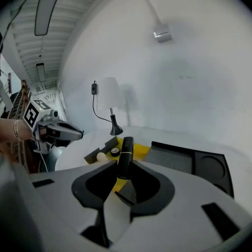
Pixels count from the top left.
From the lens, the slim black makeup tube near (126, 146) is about five inches away.
